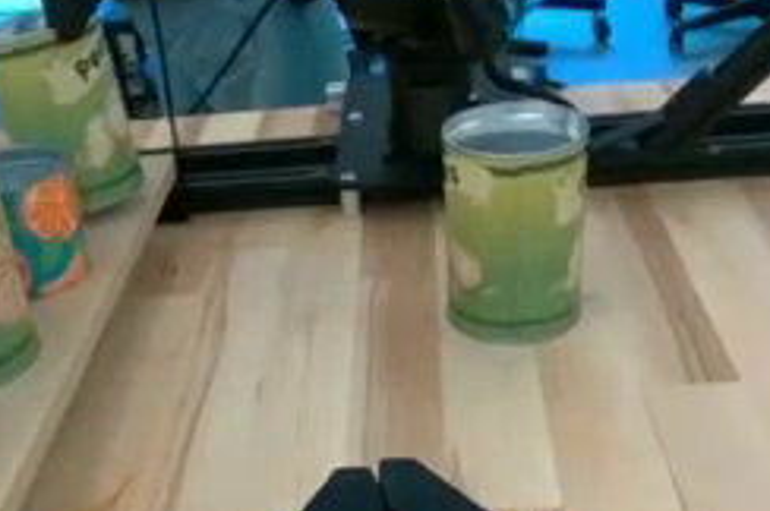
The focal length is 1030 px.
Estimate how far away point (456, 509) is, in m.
0.09
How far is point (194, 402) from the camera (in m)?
0.49
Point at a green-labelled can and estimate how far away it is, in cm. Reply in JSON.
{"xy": [512, 143], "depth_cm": 47.2}
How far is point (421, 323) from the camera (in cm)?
52.8
